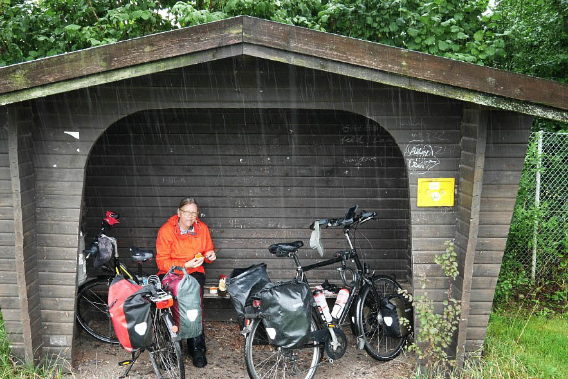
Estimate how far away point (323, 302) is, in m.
4.816
